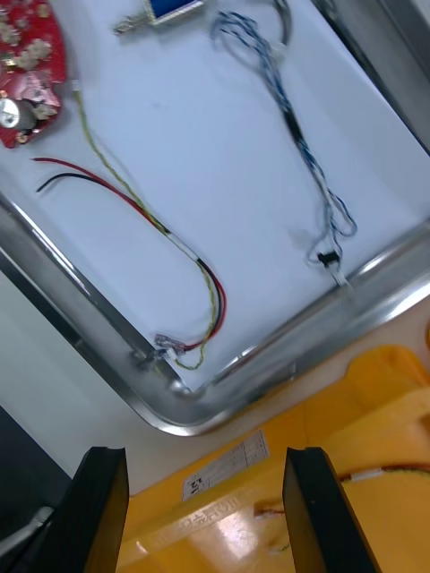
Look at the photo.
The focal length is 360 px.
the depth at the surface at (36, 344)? 0.264 m or so.
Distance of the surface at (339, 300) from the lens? Approximately 0.225 m.
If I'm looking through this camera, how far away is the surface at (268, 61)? Roughly 0.198 m.
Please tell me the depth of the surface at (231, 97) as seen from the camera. Depth: 0.205 m.
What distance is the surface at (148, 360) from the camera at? Close to 0.253 m.
